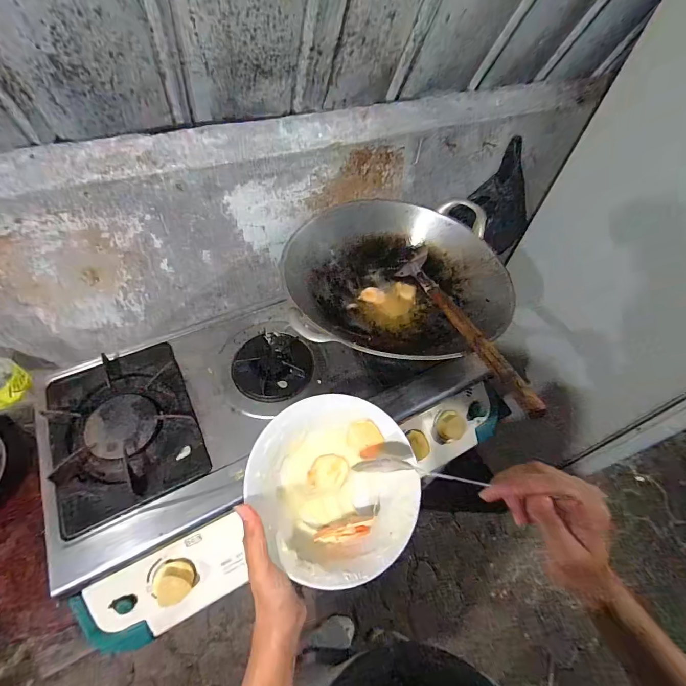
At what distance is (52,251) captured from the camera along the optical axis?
1.755ft

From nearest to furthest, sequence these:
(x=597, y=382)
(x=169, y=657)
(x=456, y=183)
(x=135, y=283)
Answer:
(x=135, y=283)
(x=456, y=183)
(x=597, y=382)
(x=169, y=657)

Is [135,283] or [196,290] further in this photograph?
[196,290]

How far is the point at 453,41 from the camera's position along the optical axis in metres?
0.651

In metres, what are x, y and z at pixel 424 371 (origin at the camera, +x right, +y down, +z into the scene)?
(0.145, 0.051, 0.648)

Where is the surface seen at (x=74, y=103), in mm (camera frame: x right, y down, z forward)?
(-364, -325, 491)

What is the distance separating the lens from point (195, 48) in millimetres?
487

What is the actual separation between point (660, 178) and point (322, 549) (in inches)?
32.77

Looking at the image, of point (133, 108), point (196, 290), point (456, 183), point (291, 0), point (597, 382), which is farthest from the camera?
point (597, 382)

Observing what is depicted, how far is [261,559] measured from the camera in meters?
0.290

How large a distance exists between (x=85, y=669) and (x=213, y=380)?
1.158 metres

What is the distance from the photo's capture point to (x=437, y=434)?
2.168 ft

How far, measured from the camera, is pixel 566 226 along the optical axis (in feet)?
2.830

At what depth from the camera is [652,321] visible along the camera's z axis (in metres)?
0.771

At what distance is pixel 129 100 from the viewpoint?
51.6cm

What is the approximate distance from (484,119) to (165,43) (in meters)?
0.584

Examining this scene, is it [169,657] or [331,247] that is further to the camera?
[169,657]

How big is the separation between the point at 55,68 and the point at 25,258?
253mm

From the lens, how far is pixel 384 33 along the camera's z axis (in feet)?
1.885

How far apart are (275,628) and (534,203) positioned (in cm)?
111.4

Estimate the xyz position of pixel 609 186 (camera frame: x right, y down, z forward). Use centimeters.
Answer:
(54.8, -32.2, 74.7)

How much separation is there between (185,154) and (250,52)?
168mm

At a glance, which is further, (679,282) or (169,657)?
(169,657)
